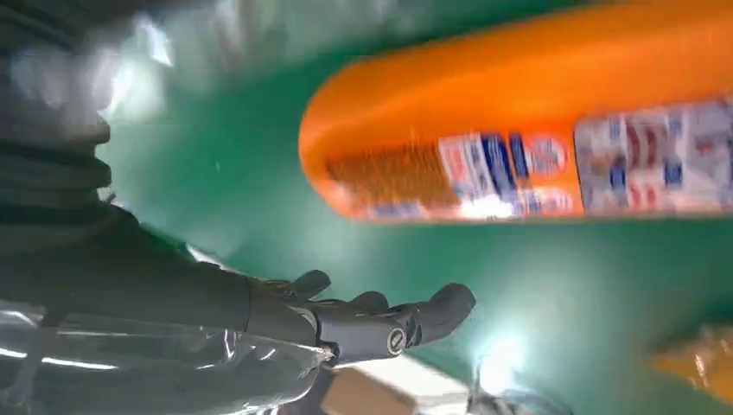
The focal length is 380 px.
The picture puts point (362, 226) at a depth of 373 millimeters.
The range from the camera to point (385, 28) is 202 millimeters.
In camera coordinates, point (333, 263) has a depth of 479 millimeters.
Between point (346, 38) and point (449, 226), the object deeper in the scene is point (449, 226).
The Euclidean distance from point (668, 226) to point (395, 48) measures 190 millimeters.
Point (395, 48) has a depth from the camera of 209 millimeters.
